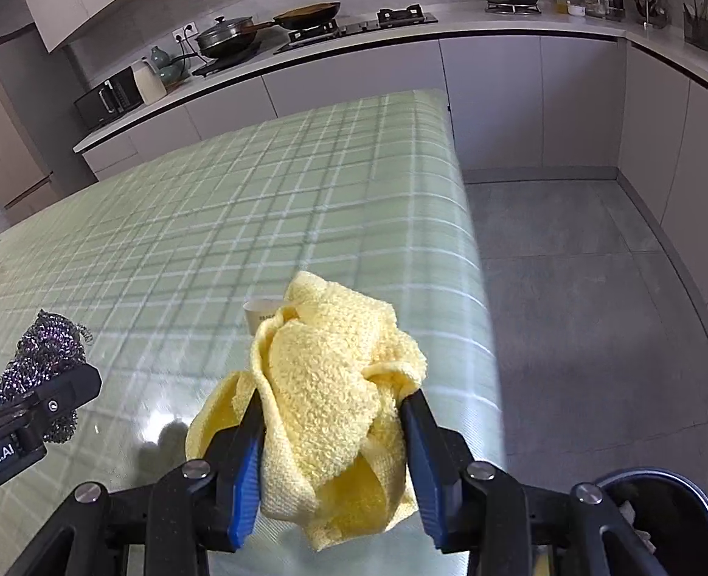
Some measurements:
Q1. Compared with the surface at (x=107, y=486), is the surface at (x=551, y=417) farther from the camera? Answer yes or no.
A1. Yes.

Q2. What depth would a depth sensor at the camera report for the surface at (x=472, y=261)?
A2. Roughly 24.8 cm from the viewpoint.

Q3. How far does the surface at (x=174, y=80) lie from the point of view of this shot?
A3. Around 173.8 cm.

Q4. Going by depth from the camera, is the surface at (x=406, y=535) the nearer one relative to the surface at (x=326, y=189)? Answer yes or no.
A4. Yes.

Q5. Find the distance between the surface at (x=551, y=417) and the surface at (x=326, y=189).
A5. About 97.2 cm apart.

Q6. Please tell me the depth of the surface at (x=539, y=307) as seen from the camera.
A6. The surface at (x=539, y=307) sits about 120.4 cm away.

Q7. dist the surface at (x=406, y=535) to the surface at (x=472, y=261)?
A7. Roughly 17.8 cm.

